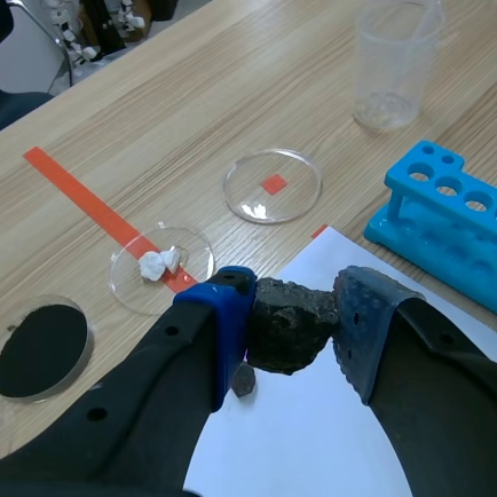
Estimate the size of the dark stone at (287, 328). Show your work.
True size ≈ 2.2 cm
Opposite edges: (250, 320), (328, 337)
Size in pixels = √((328 - 250)² + (337 - 320)²) = 80 px
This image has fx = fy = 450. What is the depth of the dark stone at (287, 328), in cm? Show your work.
Distance = focal length · true size / size in pixels = 450 · 2.2 / 80 = 12.4 cm
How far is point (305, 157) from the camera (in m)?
0.442
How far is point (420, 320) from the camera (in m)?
0.099
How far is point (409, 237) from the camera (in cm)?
35.4
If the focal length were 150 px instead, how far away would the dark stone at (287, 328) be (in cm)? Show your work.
Distance = focal length · true size / size in pixels = 150 · 2.2 / 80 = 4.1 cm
